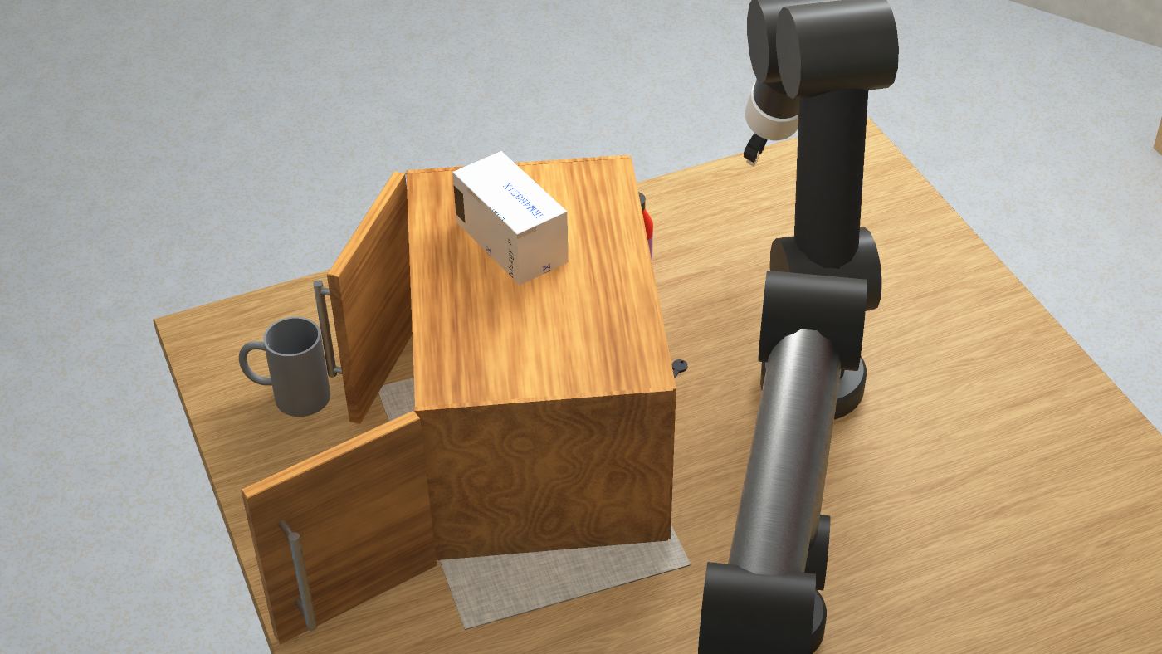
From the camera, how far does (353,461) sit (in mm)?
1707

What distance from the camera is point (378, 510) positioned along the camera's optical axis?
1.77 meters

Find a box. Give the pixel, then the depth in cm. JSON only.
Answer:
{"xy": [511, 217], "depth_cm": 183.3}

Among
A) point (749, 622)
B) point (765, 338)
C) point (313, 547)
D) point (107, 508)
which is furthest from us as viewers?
point (107, 508)

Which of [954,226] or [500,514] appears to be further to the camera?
[954,226]

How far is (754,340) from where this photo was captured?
7.045ft

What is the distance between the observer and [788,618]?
4.182 feet

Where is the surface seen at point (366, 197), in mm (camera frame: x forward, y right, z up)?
(3656, -459, 276)

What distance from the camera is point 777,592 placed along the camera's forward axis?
4.215 ft

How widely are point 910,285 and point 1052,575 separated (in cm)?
48.3

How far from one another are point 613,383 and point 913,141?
2.19 metres

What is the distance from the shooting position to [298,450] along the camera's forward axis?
2023 millimetres

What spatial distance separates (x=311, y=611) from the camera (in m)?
1.75

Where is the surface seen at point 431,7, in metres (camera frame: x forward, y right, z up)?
(4.183, -0.367, 0.782)

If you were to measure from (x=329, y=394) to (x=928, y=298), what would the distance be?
0.77 meters

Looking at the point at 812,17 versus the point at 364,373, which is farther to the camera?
the point at 364,373

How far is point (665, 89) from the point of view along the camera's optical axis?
392.7 centimetres

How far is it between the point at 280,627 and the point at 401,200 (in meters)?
0.53
